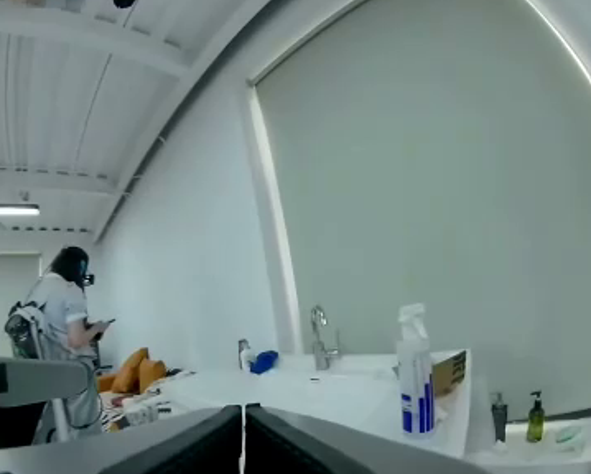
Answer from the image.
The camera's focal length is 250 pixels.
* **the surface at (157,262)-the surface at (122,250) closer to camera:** The surface at (157,262)
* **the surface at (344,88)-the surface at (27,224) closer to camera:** The surface at (344,88)
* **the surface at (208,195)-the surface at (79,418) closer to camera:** The surface at (79,418)
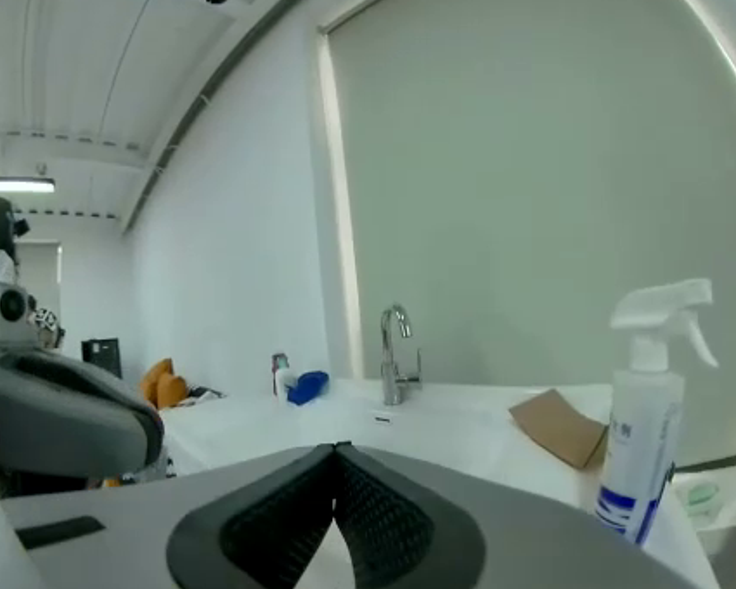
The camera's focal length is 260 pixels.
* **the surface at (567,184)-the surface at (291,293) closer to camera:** The surface at (567,184)
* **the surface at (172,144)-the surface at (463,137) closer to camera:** The surface at (463,137)
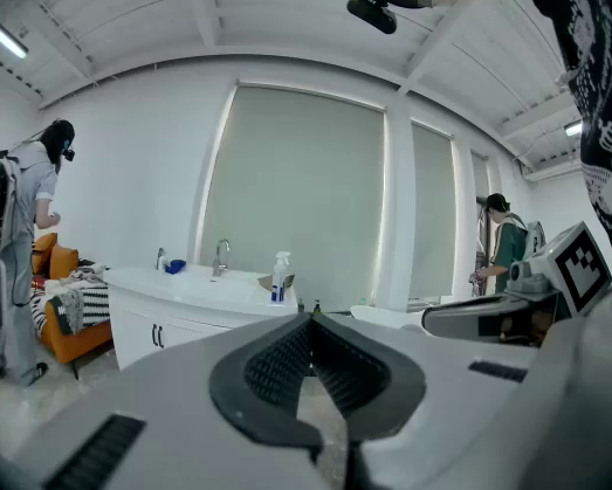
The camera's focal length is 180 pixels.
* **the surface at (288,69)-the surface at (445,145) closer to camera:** The surface at (288,69)
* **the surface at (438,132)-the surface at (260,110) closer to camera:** The surface at (260,110)
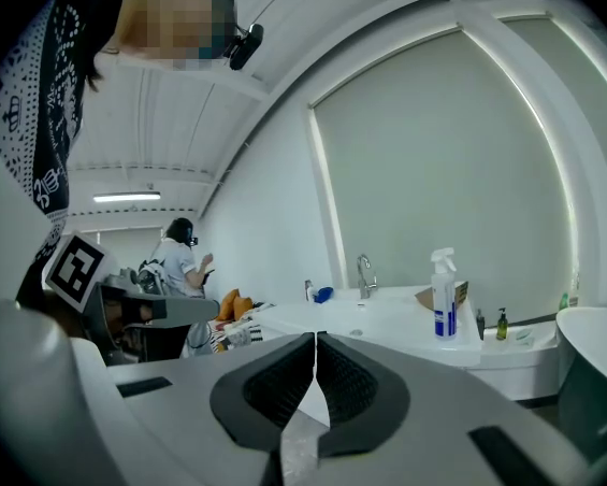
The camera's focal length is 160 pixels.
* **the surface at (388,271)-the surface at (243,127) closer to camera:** The surface at (388,271)
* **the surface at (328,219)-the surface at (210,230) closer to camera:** The surface at (328,219)
